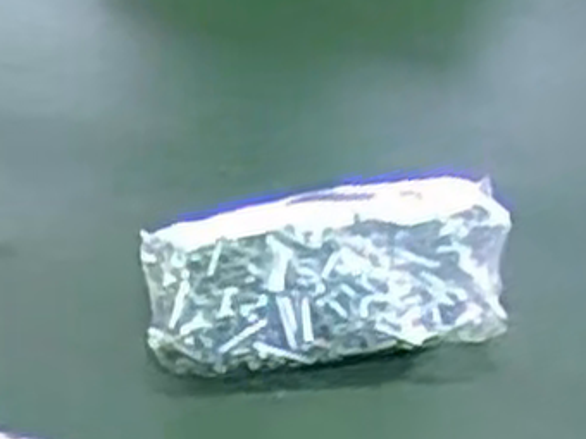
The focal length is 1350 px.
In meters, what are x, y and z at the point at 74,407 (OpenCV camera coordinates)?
(-0.156, 0.134, 0.953)

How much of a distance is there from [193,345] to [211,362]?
0.057 feet

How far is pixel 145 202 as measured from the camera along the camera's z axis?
4.193 feet

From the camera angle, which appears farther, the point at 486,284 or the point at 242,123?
the point at 242,123

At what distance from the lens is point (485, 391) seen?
956 millimetres

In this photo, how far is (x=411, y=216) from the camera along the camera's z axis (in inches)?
41.54

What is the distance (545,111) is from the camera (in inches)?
57.82

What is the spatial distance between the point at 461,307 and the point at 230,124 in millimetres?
446

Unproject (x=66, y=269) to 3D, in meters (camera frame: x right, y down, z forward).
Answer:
(-0.188, 0.041, 1.109)

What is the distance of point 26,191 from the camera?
1.393 meters

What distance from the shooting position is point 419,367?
972mm

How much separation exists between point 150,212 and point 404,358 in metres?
0.377

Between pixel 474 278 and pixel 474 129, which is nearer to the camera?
pixel 474 278

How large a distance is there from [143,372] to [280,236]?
14.9cm

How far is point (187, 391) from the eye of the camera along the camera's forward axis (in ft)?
3.093

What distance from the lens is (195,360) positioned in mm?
945

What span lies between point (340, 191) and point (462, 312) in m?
0.134

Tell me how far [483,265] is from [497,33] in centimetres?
53.1

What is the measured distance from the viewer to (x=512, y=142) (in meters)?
1.458

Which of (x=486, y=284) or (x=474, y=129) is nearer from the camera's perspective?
(x=486, y=284)

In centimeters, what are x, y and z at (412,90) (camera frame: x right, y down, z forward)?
(12.7, -13.7, 144.8)
